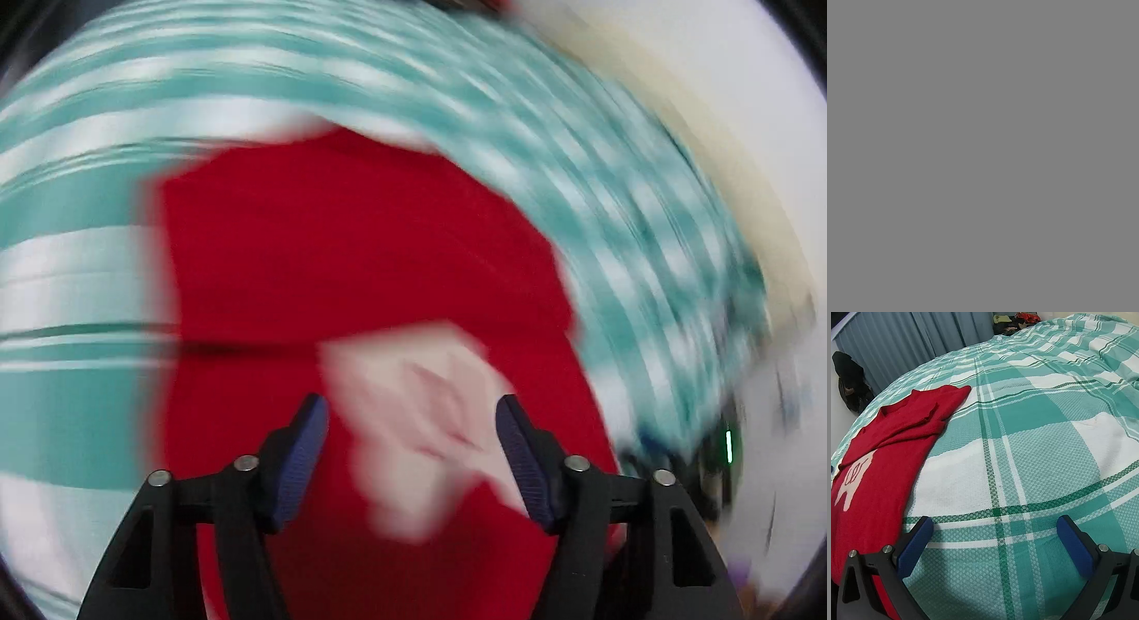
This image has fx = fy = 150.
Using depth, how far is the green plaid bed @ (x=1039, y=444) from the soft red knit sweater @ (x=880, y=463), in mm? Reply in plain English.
215 mm or so.
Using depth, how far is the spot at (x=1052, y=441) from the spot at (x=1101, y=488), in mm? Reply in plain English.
61 mm or so.
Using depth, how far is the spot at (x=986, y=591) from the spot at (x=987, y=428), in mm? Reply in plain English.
155 mm or so.
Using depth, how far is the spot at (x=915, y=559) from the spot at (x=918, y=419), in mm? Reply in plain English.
228 mm or so.
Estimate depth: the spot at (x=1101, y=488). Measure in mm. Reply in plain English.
About 84 mm from the camera.
